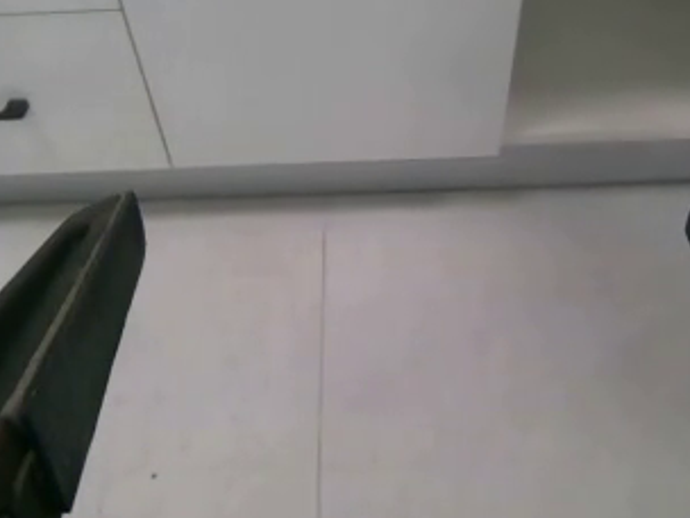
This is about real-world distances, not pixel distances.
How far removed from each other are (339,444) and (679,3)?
75.7cm

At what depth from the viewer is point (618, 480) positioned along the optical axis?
731 millimetres

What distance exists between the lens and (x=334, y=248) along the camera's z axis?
0.926m

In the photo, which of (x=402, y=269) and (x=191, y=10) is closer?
(x=191, y=10)

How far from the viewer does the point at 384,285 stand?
890mm

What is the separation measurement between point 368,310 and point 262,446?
0.660 ft

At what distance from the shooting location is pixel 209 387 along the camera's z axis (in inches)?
31.87

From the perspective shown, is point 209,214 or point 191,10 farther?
point 209,214

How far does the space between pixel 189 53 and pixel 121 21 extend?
7.1 centimetres

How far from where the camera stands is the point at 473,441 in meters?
0.761

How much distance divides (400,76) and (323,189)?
0.237 metres

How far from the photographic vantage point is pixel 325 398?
2.617ft

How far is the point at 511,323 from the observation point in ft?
2.794

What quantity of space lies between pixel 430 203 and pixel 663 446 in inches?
15.89

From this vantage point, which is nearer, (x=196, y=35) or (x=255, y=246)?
(x=196, y=35)

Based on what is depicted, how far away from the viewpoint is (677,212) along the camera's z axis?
3.074ft

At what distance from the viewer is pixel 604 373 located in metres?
0.809

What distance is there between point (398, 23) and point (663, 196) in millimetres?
464

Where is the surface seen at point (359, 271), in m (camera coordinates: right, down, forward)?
(0.017, 0.016, 0.903)

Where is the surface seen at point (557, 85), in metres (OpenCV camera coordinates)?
(0.263, -0.216, 0.913)

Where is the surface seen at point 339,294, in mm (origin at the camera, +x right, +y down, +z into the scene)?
(-8, 42, 882)
